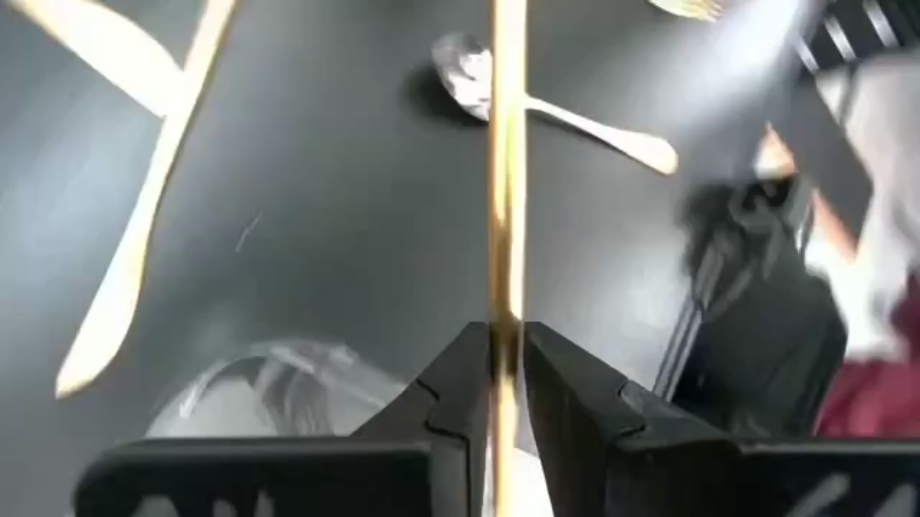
To start with the rightmost of the two items in the image, which should the arm pick up, the spoon at (462, 56) or the slim gold utensil at (107, 322)? the spoon
If this picture were rotated 180 degrees, would the slim gold utensil at (107, 322) end up to the left or right of the spoon at (462, 56)? right
With one ping from a sonar on the camera, would it pick up the echo off the slim gold utensil at (107, 322) after the one off the spoon at (462, 56)? no
Subtracting the camera distance of the slim gold utensil at (107, 322) from that of the spoon at (462, 56), is the result positive or negative? positive
